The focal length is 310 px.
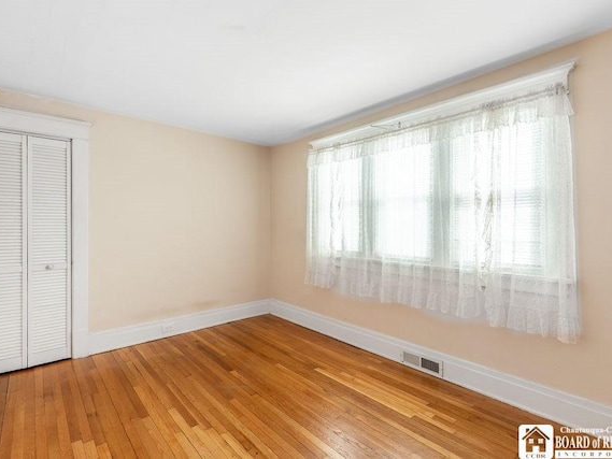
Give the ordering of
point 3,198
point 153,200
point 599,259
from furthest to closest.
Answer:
point 153,200, point 3,198, point 599,259

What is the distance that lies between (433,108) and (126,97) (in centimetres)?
285

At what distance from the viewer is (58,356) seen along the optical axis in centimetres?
310

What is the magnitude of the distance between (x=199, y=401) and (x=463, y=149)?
287 cm

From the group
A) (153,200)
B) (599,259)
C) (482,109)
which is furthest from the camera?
(153,200)

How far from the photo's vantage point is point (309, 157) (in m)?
3.95

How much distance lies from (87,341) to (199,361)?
121 cm

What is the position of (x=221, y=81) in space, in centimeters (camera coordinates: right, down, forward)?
(-72, -126, 265)

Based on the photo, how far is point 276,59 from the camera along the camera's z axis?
7.53ft

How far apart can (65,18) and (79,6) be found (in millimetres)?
188

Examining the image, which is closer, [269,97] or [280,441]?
[280,441]

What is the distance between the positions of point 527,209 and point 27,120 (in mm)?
4288

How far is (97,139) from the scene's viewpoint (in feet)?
10.8

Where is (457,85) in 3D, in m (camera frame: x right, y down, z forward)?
(1.29, -1.22, 2.61)

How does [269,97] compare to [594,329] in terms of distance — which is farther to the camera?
[269,97]

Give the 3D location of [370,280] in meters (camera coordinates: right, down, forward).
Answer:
(0.68, 0.54, 3.26)

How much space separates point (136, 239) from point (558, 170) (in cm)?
394

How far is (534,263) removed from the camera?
2139 millimetres

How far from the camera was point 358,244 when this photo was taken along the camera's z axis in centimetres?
338

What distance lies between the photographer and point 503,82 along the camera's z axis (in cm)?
233

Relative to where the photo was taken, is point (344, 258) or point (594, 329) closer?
point (594, 329)

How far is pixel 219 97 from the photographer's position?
2978mm

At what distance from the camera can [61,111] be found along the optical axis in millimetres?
3113
